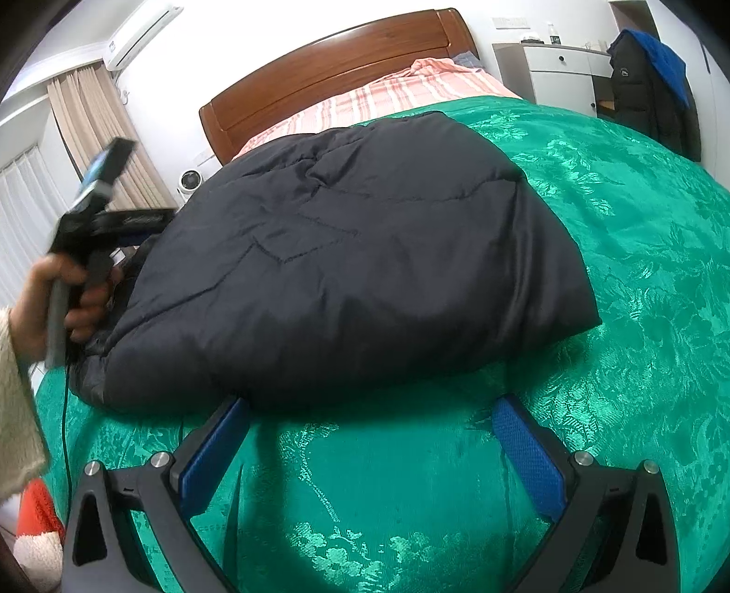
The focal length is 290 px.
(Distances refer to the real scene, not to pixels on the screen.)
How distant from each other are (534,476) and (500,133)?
371 millimetres

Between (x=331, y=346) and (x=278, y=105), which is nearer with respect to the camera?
(x=331, y=346)

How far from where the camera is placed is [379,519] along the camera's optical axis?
7.9 centimetres

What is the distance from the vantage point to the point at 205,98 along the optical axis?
1499 millimetres

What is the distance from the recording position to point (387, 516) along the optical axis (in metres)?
0.079

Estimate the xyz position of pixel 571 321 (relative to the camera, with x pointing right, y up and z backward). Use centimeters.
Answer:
(7.2, -0.8, -8.1)

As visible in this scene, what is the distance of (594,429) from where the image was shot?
0.075 meters

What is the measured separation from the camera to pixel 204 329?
0.102 m

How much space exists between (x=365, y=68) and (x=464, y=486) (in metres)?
1.939

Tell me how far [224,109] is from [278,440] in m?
2.224

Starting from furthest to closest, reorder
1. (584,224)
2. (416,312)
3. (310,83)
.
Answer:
(310,83) → (584,224) → (416,312)

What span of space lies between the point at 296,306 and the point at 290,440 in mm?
65

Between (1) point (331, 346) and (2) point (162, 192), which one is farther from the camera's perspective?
(2) point (162, 192)

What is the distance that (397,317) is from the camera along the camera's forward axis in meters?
0.087

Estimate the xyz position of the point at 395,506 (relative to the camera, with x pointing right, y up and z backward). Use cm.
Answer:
(1.1, -7.5, -8.2)

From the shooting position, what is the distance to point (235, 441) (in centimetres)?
9.2

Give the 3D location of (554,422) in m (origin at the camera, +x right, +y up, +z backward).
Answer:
(0.074, -0.048, -0.086)

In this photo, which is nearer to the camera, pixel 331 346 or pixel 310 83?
pixel 331 346

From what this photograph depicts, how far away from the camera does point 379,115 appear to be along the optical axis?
3.238 feet

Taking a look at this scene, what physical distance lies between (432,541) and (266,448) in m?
0.084

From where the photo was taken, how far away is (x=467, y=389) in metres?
0.107

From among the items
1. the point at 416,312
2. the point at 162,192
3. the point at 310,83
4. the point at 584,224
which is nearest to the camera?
the point at 416,312

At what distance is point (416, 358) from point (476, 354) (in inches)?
0.82
